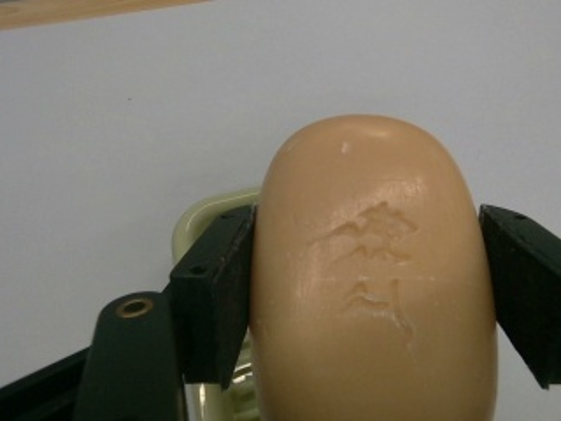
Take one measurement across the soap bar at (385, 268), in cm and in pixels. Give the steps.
Actual size ≈ 5.2 cm
Endpoints: (253, 268), (486, 268)
Size in pixels = 486 − 253 = 233 px
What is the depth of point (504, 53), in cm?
27.7
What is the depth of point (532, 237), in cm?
8.1
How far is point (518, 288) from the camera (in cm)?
8.0
